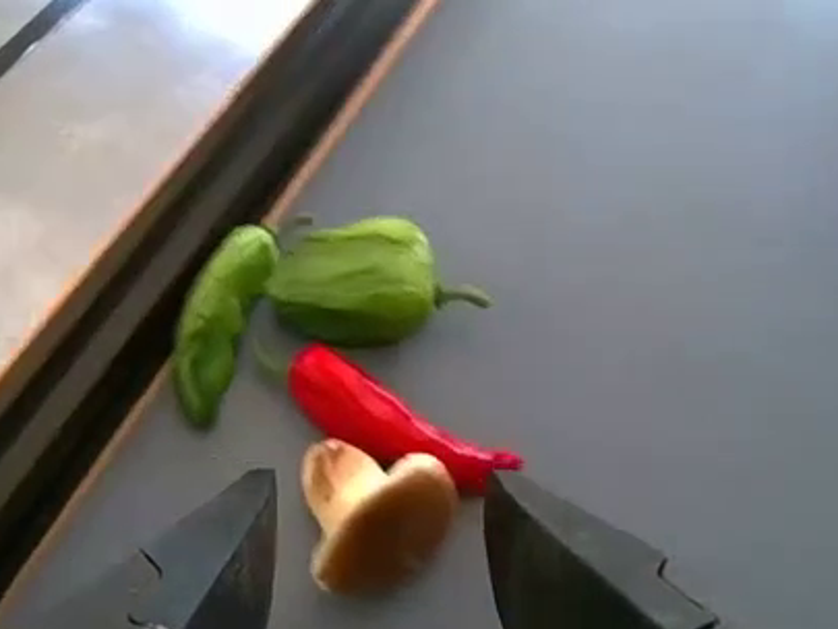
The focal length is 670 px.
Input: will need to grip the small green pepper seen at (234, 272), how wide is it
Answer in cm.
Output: 1.5 cm
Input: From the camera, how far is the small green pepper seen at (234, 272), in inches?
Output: 6.2 in
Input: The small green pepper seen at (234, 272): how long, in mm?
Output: 47 mm
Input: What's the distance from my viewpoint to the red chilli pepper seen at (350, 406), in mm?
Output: 147 mm
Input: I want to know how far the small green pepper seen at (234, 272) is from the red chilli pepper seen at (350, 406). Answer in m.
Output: 0.043 m
